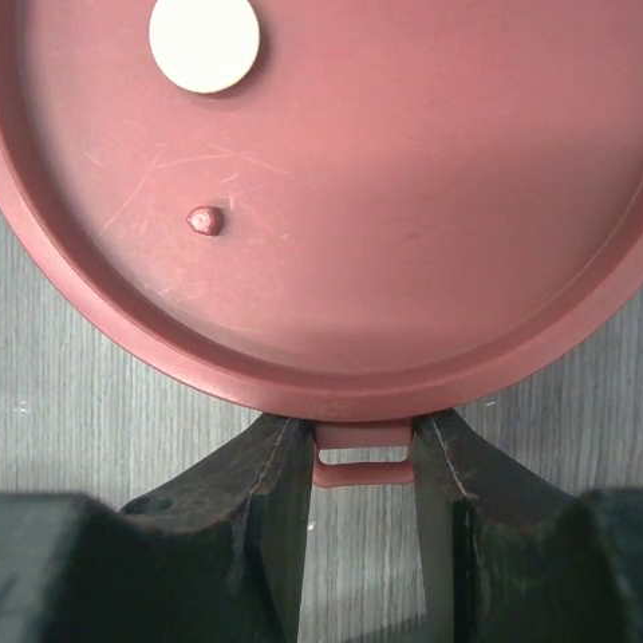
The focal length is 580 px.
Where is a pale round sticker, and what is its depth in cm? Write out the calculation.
Pixel: (204, 34)
Opposite edges: (150, 46), (259, 46)
Size in the image = 259 − 150 = 109 px
Real size ≈ 2.0 cm
Depth = focal length × real size ÷ size in the image = 580 × 2.0 ÷ 109 = 10.6 cm
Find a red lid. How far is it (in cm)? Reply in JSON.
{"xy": [445, 166], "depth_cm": 11.3}
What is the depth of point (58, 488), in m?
0.213
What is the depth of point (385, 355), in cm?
11.7
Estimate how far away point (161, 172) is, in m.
0.112
